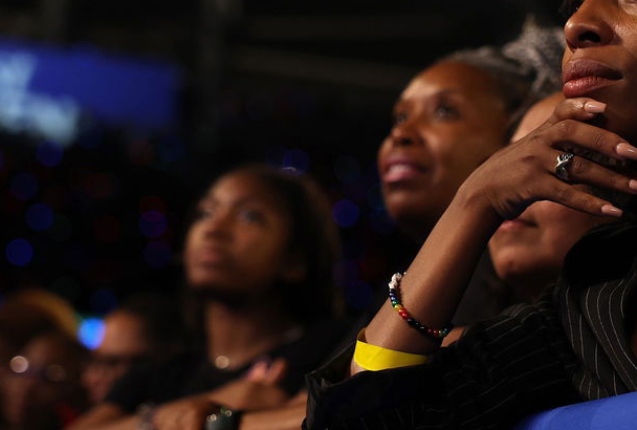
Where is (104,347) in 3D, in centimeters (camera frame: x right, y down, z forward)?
(-55, 34, 340)

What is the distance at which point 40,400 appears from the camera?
11.3 feet

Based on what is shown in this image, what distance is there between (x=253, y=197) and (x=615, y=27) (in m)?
1.41

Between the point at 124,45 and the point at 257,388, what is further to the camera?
the point at 124,45

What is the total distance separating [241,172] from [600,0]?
1.44 metres

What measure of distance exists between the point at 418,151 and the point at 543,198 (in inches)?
33.8

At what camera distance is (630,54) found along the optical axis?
129 centimetres

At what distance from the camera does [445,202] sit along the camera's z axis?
6.83ft

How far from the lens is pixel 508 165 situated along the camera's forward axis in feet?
4.27

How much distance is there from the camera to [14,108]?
8379 millimetres

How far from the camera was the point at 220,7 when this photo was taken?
33.1 feet

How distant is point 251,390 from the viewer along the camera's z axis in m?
2.01

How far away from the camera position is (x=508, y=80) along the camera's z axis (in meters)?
2.23

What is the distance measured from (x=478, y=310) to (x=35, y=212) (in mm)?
7891

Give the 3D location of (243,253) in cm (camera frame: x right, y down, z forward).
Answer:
(-14, 7, 256)

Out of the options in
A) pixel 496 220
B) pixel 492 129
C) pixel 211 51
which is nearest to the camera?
pixel 496 220

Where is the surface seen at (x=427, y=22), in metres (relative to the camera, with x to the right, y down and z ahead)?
(0.91, -1.59, 11.02)

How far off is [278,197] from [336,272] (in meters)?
0.19

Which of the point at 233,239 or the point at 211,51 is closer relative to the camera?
the point at 233,239

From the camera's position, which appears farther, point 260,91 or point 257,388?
point 260,91

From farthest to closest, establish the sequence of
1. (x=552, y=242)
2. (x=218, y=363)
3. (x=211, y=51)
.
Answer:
1. (x=211, y=51)
2. (x=218, y=363)
3. (x=552, y=242)

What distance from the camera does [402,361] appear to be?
1.32 metres

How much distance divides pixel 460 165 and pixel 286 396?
46 centimetres
